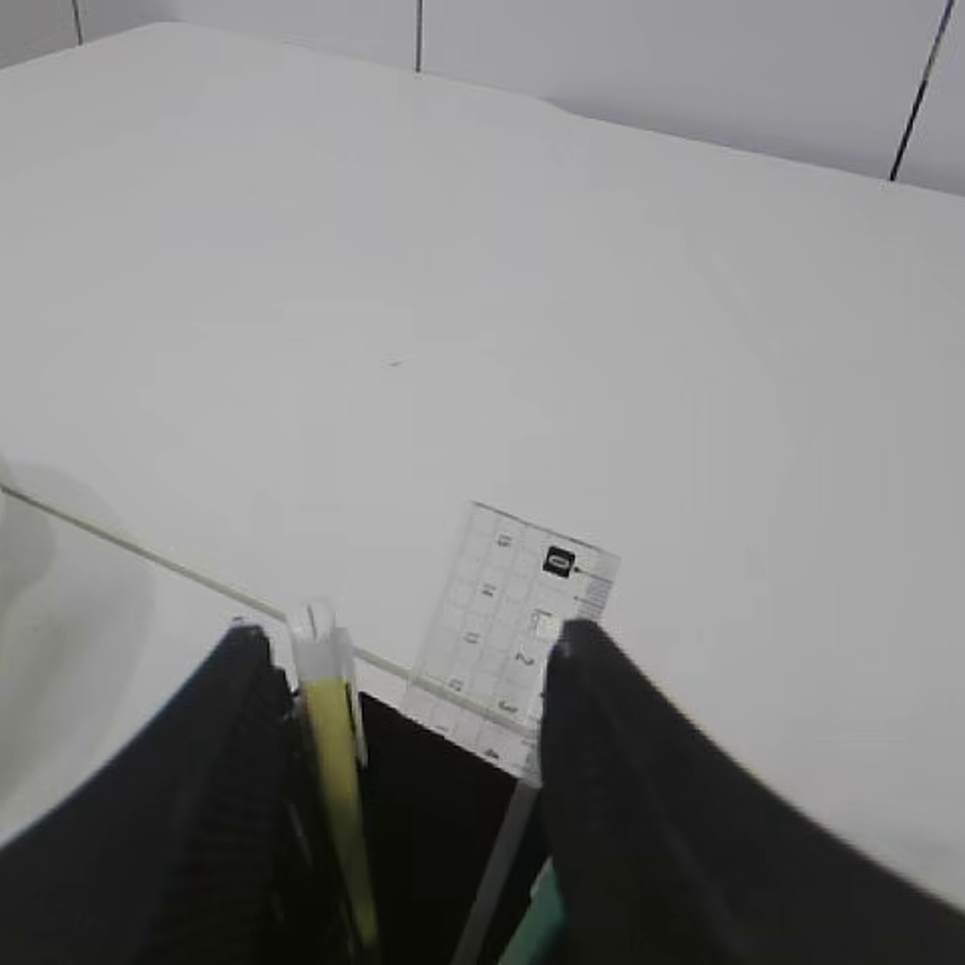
The ruler is located 6.6cm from the end effector's fingertips.
